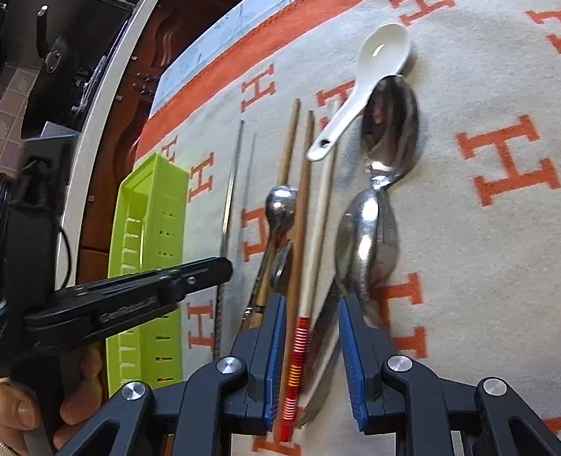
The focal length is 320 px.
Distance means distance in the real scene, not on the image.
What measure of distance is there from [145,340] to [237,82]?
0.283 m

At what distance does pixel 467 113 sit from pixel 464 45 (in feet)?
0.181

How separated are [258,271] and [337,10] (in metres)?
0.247

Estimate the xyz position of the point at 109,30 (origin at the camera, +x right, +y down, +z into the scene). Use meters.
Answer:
(-0.574, -0.637, 0.763)

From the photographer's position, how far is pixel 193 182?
0.335 metres

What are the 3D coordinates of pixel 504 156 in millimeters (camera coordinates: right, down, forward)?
(116, -38, 131)

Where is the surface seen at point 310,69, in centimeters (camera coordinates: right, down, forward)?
(2.4, -13.7, 24.7)

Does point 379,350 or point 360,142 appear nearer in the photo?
point 379,350

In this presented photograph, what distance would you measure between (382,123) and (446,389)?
143 millimetres

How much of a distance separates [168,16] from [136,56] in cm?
22.1

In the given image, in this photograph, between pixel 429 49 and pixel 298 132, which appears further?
pixel 298 132

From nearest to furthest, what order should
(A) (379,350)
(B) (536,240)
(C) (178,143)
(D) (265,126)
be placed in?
(A) (379,350)
(B) (536,240)
(D) (265,126)
(C) (178,143)

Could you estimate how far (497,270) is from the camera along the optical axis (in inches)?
4.91

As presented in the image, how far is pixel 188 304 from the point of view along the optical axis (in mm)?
293

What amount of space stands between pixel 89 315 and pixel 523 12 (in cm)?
30.3

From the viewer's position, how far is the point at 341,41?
0.230 meters

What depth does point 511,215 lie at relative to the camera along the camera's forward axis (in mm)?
124

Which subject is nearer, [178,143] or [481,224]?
[481,224]

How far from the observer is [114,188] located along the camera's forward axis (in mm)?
569

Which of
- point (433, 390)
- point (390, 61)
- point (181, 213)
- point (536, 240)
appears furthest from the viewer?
point (181, 213)

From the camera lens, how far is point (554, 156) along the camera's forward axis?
11.1cm

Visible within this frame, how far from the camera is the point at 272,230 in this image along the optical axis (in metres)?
0.225

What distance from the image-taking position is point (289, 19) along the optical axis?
29.1 centimetres
